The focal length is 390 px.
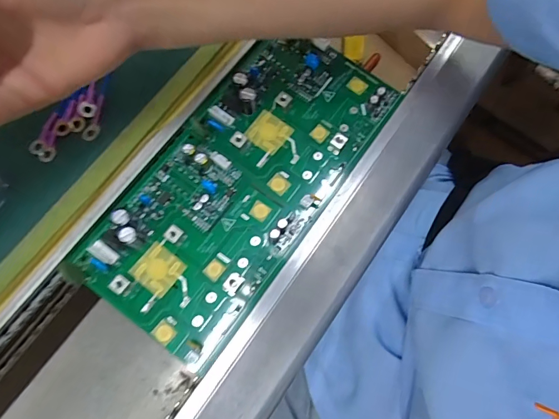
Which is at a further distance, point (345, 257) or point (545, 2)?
point (345, 257)

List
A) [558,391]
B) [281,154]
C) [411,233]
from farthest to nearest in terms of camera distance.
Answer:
[411,233]
[281,154]
[558,391]

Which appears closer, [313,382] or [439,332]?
[439,332]

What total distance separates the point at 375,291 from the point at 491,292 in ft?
0.472

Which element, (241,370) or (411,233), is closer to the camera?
(241,370)

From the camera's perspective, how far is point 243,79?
28.8cm

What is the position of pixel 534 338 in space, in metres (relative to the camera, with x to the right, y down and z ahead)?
(0.124, 0.063, 0.189)

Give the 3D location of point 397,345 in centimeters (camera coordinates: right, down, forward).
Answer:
(10.4, 12.0, 34.1)

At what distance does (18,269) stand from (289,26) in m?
0.230

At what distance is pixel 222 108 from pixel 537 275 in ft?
0.762

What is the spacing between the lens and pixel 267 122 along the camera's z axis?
30.3cm

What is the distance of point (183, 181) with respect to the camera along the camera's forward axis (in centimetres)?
28.8

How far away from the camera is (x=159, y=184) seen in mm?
286

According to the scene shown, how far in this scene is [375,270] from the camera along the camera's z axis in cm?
35.8

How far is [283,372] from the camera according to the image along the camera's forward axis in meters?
0.248

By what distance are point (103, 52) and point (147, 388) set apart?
28.3 cm

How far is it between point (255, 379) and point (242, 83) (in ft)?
0.679

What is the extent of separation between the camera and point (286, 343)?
25.4 cm

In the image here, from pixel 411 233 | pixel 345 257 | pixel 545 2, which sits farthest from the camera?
pixel 411 233

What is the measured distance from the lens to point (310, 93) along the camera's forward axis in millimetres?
310

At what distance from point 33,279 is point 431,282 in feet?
0.876

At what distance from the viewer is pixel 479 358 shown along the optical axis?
0.203 metres

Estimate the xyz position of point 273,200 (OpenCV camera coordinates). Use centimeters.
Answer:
(-0.4, -0.7, 28.8)
